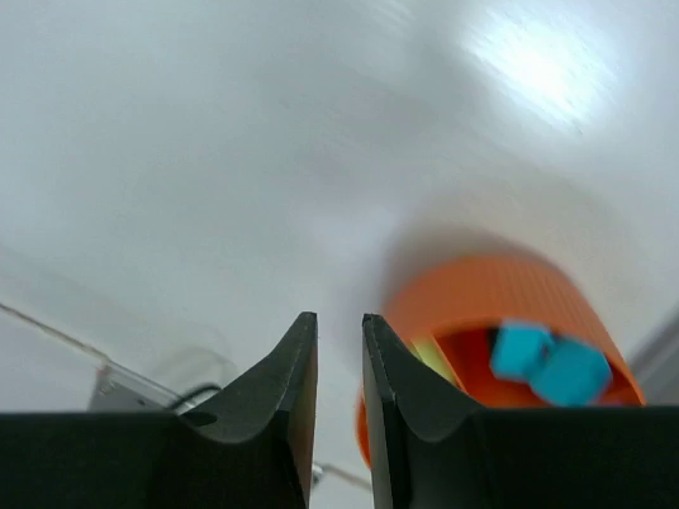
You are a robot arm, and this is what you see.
Which has the larger distance to the camera, the spot at pixel 104,84 or the spot at pixel 313,490?
Answer:
the spot at pixel 313,490
The spot at pixel 223,117 further away than the spot at pixel 558,295?
Answer:
yes
What's the camera's distance to the bowl near 492,296?
Answer:
24.7 centimetres
